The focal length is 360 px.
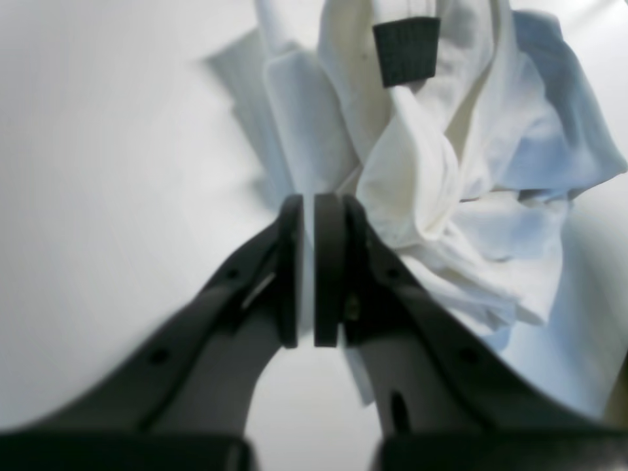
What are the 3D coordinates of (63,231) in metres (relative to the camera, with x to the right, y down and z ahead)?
(-0.091, -0.002, 0.129)

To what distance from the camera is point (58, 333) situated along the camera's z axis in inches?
4.73

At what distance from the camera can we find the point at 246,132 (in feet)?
0.56

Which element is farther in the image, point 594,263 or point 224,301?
point 594,263

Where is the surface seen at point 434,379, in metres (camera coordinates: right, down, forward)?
(0.021, 0.025, 0.061)

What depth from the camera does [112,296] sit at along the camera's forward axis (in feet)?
0.43

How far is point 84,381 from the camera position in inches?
4.72

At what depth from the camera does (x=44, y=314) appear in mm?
120

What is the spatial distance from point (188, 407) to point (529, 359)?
21.3 centimetres

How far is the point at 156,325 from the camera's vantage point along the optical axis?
0.436 ft

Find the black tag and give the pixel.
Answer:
(407, 50)

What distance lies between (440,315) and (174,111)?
14.1 centimetres

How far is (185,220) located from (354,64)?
96mm

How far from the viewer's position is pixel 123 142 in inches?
5.72

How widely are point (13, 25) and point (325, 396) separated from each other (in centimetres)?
19.7

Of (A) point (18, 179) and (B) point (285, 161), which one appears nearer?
(A) point (18, 179)

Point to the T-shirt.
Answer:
(468, 169)

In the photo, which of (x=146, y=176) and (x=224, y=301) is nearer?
(x=224, y=301)

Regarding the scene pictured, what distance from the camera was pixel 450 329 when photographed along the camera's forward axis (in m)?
0.07
